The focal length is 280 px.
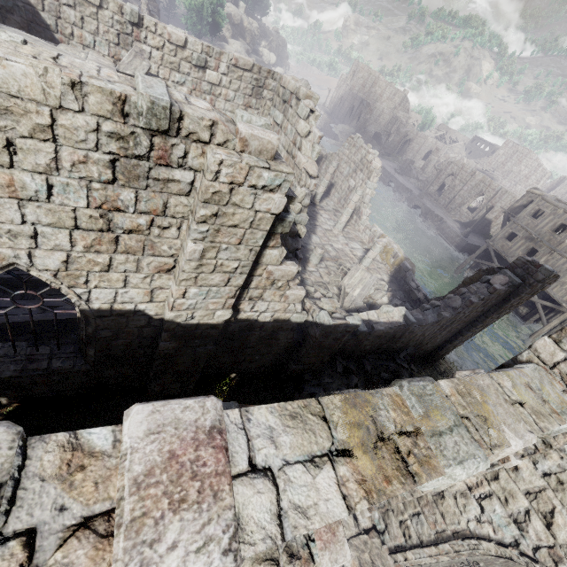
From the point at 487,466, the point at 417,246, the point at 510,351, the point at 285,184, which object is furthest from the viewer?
the point at 417,246

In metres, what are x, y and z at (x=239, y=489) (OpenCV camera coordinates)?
(-0.26, 1.20, 1.66)

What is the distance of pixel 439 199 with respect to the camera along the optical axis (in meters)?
47.1

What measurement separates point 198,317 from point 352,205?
1480 centimetres

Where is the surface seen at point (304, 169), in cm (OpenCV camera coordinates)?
(77, -421, 1048)

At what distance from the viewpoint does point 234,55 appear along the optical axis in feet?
36.4

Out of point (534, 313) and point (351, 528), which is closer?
point (351, 528)

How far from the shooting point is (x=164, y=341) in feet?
20.7

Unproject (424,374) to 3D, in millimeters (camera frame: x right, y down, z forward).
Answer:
(7290, 4685, 14625)

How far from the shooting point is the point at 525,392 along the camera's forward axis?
3504mm

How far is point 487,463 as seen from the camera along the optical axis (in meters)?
2.53

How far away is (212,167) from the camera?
383 cm

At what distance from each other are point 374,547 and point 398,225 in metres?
35.8

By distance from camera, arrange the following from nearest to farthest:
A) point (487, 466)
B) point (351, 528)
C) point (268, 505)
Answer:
point (268, 505), point (487, 466), point (351, 528)

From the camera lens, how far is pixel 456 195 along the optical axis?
1757 inches

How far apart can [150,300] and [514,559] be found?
803cm

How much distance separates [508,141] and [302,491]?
76.6m

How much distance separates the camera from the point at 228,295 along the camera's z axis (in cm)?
590

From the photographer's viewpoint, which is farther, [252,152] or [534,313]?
[534,313]

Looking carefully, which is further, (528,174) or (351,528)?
(528,174)

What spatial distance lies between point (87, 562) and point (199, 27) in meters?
74.2

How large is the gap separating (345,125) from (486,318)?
64.0 metres

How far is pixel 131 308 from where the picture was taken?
18.6 feet
